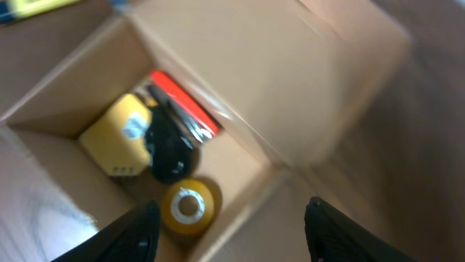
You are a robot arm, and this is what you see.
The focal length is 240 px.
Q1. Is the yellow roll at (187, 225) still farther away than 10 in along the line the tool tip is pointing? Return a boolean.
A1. False

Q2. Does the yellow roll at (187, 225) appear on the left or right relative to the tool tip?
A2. Left

